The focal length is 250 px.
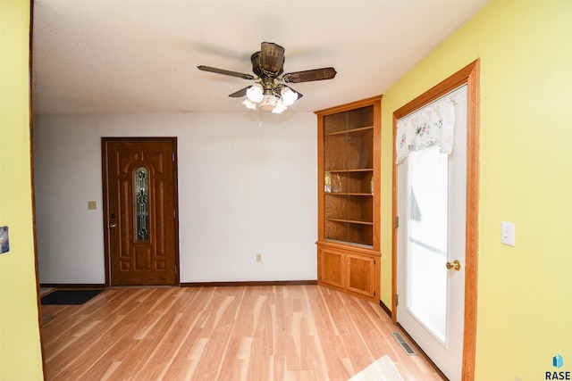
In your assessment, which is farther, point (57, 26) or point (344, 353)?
point (344, 353)

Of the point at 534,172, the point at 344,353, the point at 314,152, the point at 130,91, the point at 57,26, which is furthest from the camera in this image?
the point at 314,152

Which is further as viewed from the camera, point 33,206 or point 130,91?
point 130,91

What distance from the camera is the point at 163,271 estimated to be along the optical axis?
11.8ft

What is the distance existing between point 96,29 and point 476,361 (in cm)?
315

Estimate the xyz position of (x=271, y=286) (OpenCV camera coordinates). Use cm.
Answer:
(-21, 136, 351)

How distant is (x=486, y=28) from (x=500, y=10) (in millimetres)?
97

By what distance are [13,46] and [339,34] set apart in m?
1.77

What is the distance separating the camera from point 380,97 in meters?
2.86

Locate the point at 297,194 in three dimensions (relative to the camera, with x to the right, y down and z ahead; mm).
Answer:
(158, 63, 3543)

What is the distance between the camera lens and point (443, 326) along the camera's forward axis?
1841 millimetres

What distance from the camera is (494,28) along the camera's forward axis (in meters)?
1.35

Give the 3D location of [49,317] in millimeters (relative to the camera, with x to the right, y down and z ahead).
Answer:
(-2619, 1406, 2768)

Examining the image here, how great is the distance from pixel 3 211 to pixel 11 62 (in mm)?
718

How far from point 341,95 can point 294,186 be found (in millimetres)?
1332

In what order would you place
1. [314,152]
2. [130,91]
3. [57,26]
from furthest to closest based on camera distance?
[314,152] > [130,91] > [57,26]

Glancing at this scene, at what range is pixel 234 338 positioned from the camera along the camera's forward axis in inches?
91.4

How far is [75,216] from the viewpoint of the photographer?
3.56 meters

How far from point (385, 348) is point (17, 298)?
2520mm

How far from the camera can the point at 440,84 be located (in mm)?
1785

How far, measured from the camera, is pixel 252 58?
1849 mm

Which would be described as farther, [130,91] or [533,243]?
[130,91]

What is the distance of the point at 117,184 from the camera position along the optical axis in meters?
3.55
